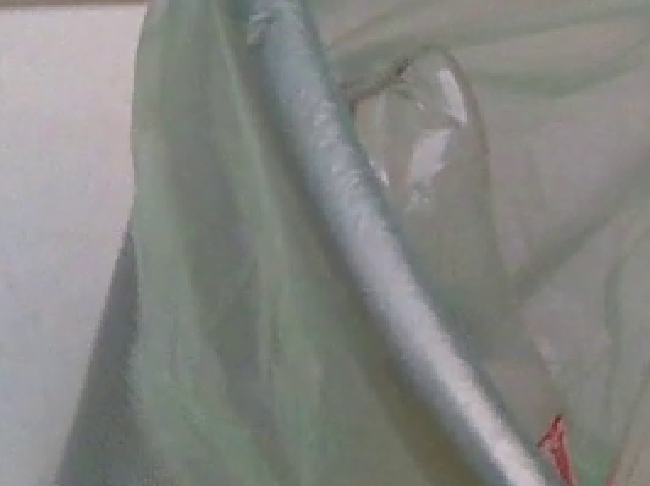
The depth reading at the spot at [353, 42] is 24.6 cm.
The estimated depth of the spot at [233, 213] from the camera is 9.6 cm.
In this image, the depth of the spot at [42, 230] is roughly 38.6 cm.
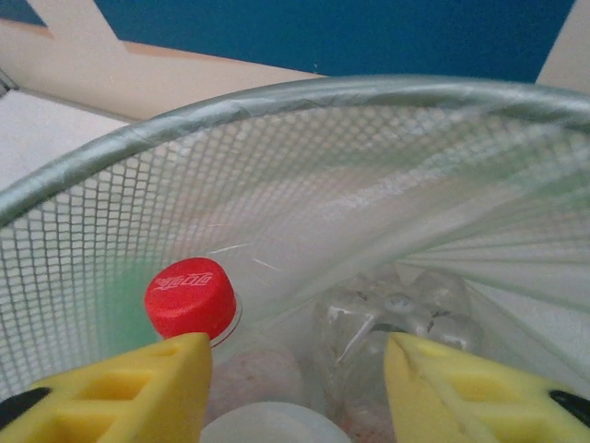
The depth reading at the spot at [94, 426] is 5.9 cm.
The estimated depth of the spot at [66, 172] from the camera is 10.0 cm.
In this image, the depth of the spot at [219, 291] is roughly 11.9 cm.
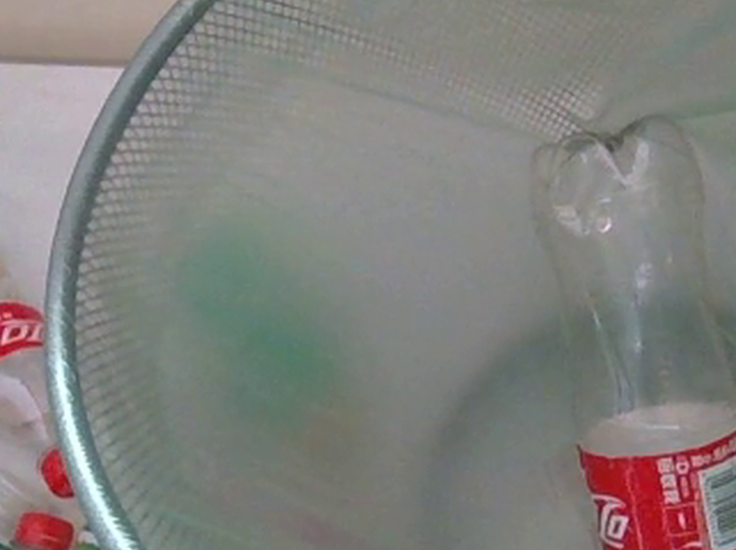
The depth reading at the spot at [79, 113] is 71.2 cm.
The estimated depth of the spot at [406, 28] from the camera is 28.4 cm.
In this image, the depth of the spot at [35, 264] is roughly 63.9 cm.
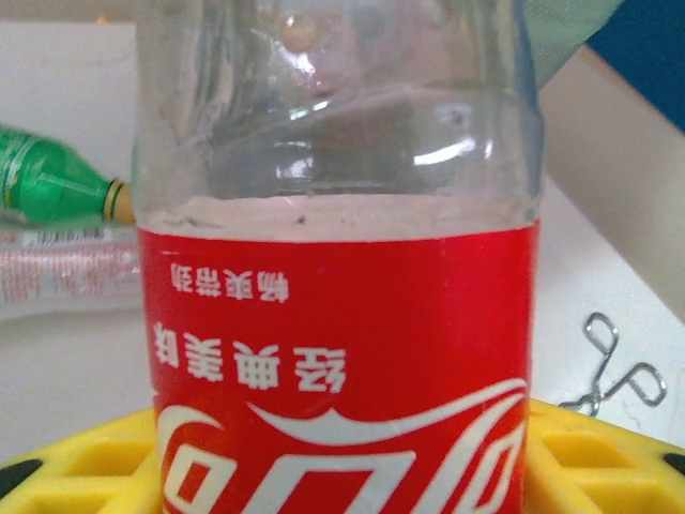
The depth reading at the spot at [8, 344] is 26.0 cm.
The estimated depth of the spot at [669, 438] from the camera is 40.8 cm.
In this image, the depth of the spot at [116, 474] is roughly 7.0 cm.
